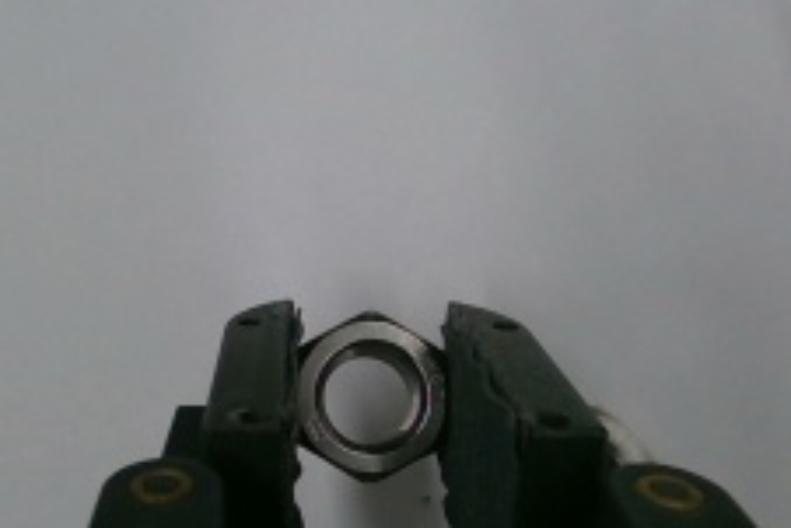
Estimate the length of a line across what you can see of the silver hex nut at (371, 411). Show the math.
True size ≈ 2.0 cm
Endpoints: (371, 316), (371, 480)
Size in pixels = 480 - 316 = 164 px
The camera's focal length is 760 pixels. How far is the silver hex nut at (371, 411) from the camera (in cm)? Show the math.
Depth = focal length * true size / size in pixels = 760 * 2.0 / 164 = 9.3 cm
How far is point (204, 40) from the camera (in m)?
0.149
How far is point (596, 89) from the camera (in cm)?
13.6
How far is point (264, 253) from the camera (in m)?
0.139
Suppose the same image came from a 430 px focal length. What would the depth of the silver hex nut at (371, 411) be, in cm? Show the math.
Depth = focal length * true size / size in pixels = 430 * 2.0 / 164 = 5.2 cm
